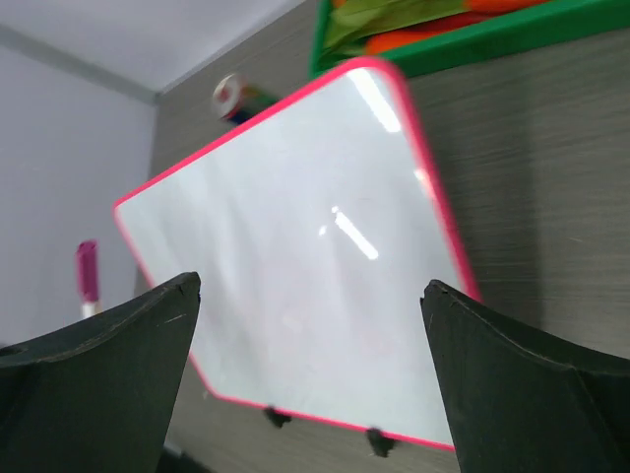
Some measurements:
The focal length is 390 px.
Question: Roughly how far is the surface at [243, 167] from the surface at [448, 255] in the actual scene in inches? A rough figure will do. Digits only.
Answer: 7

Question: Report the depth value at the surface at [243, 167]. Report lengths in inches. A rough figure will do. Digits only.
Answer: 12

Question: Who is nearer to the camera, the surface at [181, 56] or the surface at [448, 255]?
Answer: surface at [448, 255]

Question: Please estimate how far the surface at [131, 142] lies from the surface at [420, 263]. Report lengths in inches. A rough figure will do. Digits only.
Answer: 34

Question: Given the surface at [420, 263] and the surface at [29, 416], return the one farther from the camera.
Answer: surface at [420, 263]

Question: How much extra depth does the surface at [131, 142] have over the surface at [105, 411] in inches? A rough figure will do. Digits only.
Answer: 33

